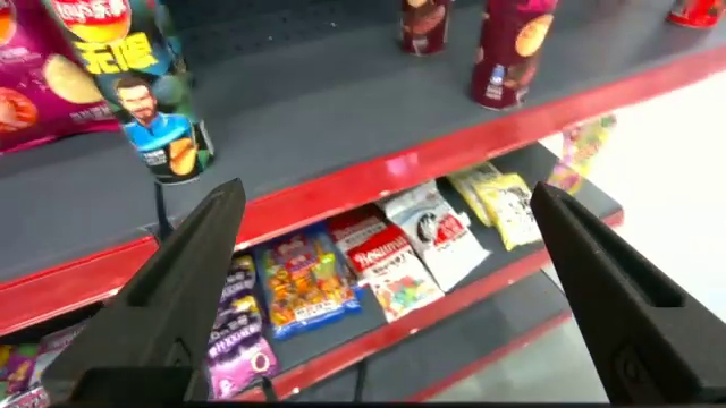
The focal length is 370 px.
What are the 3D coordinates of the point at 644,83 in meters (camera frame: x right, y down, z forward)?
(0.365, -0.167, 0.479)

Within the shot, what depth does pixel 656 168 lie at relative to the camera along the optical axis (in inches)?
67.28

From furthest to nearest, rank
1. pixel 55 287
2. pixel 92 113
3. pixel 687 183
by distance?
pixel 687 183, pixel 92 113, pixel 55 287

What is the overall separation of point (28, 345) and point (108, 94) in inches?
24.87

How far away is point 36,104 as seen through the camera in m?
0.365

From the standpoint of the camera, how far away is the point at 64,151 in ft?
1.292

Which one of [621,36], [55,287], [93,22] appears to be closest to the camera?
[93,22]

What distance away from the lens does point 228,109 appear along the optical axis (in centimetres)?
43.9

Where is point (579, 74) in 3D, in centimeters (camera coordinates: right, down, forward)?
(26.5, -17.0, 45.5)

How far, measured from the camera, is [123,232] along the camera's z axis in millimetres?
311

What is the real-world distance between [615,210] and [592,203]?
5.1 centimetres

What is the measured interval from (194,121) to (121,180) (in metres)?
0.103

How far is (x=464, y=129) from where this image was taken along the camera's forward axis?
394mm

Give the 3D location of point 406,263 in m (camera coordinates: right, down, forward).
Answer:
(0.084, 0.105, 0.740)

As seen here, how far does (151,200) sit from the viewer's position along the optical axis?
340mm

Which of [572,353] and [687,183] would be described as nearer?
[572,353]

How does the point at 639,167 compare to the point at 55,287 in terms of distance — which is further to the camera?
the point at 639,167

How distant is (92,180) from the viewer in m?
0.360

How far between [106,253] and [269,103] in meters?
0.239

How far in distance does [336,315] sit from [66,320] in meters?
0.511

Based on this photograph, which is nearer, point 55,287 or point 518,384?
point 55,287

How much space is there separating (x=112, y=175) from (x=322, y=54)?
1.040 ft

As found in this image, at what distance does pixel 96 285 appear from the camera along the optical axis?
12.02 inches
